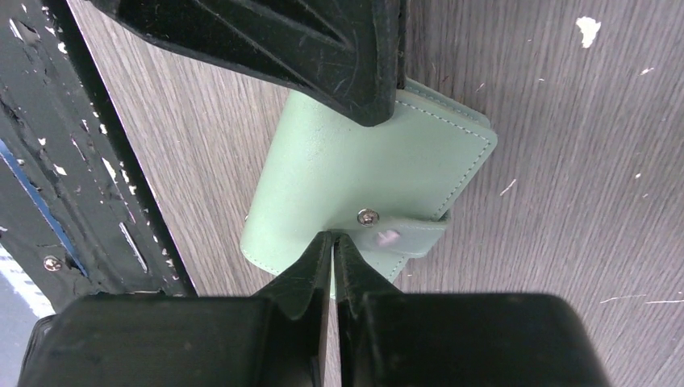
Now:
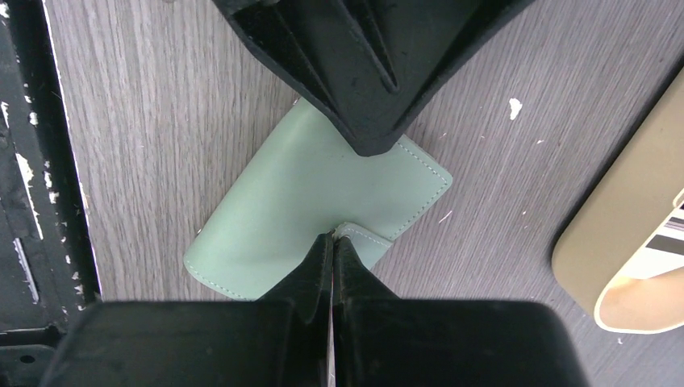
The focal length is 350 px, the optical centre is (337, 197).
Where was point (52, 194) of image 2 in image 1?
[131, 187]
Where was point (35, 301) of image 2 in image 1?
[145, 271]
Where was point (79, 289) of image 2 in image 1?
[169, 262]
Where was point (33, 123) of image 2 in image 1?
[104, 133]
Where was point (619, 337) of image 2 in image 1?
out of view
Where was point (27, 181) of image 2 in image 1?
[113, 178]
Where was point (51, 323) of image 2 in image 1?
[160, 288]
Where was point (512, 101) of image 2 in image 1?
[581, 21]
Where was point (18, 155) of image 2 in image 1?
[103, 158]
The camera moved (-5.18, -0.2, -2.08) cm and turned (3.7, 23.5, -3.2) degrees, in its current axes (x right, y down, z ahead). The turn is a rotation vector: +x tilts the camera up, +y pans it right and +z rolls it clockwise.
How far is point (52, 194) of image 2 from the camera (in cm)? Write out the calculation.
Match in image 1: (131, 187)
Lens distortion: small
Corrected for the turn = (131, 187) rotated by (-3.7, -23.5, 3.2) degrees = (-143, 188)
Disparity in x = -143 - 52 = -195 px
Pixels from centre = -143 - 337 = -480 px
Depth = (focal length · move right - pixels from centre · move ahead) / disparity = (350 · (-5.18) - (-480) · (-2.08)) / (-195) = (-1813 - 998.4) / (-195) = -2811.4 / (-195) = 14.4 cm
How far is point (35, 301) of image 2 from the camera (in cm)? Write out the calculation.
Match in image 1: (145, 271)
Lens distortion: small
Corrected for the turn = (145, 271) rotated by (-3.7, -23.5, 3.2) degrees = (-131, 313)
Disparity in x = -131 - 35 = -166 px
Pixels from centre = -131 - 337 = -468 px
Depth = (focal length · move right - pixels from centre · move ahead) / disparity = (350 · (-5.18) - (-468) · (-2.08)) / (-166) = (-1813 - 973.44) / (-166) = -2786.44 / (-166) = 16.8 cm
